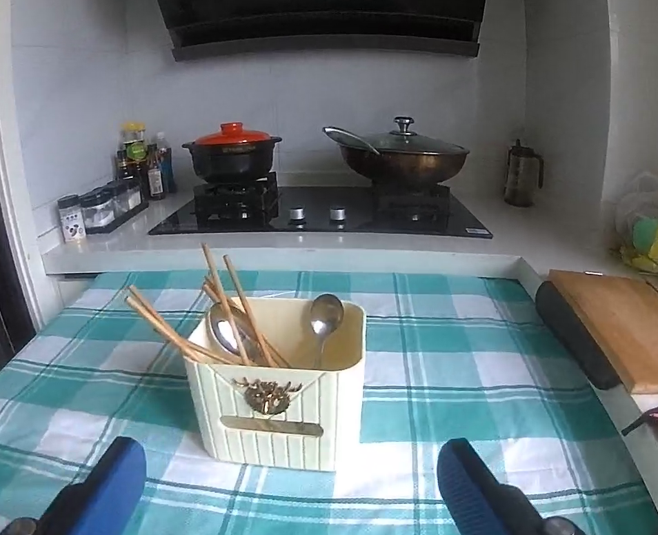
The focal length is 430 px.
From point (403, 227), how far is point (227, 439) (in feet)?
2.135

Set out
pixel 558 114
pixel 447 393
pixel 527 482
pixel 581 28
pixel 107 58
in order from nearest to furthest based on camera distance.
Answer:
pixel 527 482 → pixel 447 393 → pixel 581 28 → pixel 558 114 → pixel 107 58

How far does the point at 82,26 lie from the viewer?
2.925 ft

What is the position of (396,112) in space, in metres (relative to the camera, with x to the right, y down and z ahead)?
(0.213, -0.480, 1.234)

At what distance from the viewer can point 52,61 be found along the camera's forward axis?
31.21 inches

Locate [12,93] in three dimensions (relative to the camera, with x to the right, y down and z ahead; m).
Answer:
(-0.655, -0.405, 0.667)

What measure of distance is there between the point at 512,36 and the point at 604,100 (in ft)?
1.680

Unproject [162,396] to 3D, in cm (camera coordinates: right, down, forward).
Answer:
(-20.7, 15.9, 48.1)

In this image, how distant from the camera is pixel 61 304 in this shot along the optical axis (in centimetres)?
88.1

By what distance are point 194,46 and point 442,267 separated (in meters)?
0.935

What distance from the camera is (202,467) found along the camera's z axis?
38.1 centimetres

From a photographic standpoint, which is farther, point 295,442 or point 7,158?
point 7,158

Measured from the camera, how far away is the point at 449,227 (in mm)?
918

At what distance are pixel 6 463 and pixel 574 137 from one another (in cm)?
126.9

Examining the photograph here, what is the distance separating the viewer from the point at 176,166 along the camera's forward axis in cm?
131.6

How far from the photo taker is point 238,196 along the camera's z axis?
1.037 m

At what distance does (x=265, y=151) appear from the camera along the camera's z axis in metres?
1.023

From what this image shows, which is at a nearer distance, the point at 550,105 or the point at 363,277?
the point at 363,277

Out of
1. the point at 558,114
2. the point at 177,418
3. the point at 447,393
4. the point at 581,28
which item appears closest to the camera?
the point at 177,418

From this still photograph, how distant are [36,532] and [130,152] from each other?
1273 mm

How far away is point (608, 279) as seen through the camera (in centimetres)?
63.8

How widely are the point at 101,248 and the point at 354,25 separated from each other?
884 mm

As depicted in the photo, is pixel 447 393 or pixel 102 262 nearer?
pixel 447 393
